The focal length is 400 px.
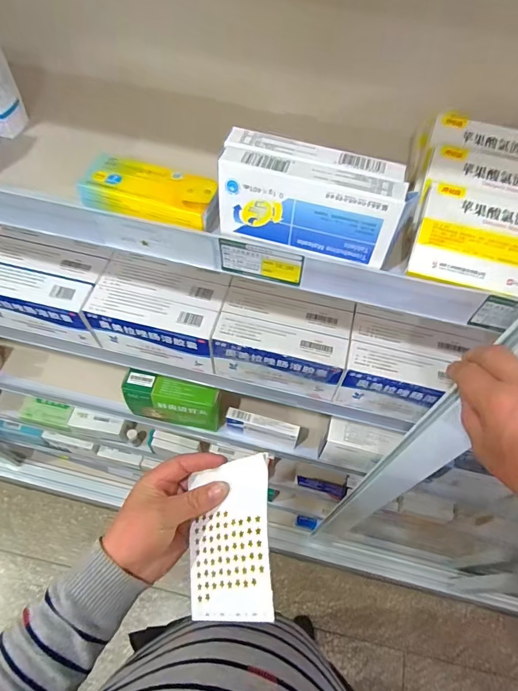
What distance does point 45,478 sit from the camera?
1362 mm

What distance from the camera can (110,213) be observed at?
36.7 centimetres

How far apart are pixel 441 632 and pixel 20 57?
1.670m

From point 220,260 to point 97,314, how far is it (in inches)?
7.88

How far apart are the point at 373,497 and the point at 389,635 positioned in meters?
0.907

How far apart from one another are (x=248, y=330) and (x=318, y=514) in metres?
0.764

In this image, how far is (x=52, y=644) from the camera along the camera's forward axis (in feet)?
0.997

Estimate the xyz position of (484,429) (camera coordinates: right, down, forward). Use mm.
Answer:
(162, 61, 280)

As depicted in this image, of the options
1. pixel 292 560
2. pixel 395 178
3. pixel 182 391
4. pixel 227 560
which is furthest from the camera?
pixel 292 560

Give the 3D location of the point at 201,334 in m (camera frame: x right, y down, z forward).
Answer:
(-0.064, -0.009, 0.464)

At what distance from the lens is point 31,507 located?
1.359 meters

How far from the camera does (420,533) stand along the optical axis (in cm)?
112.3

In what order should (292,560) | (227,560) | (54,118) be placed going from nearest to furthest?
(227,560) < (54,118) < (292,560)

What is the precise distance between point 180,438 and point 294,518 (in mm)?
546

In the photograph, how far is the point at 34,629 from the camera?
305mm

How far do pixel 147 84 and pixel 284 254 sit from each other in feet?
1.136

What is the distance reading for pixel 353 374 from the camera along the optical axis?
0.443 m

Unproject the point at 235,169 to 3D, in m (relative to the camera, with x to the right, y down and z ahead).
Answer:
(-0.015, -0.119, 0.298)

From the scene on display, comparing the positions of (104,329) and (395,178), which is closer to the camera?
(395,178)

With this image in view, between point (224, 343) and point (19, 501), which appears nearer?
point (224, 343)

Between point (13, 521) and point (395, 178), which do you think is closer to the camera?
point (395, 178)

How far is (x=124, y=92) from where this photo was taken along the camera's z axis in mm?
523

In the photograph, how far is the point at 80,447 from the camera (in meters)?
1.068
